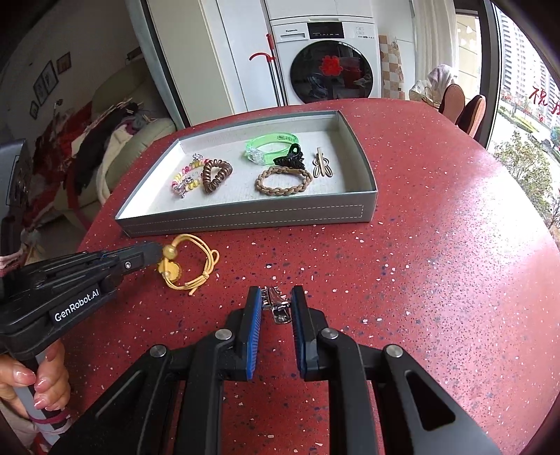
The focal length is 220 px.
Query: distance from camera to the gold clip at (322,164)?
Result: 24.3cm
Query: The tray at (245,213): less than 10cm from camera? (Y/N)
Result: N
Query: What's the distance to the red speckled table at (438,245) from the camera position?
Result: 15.3cm
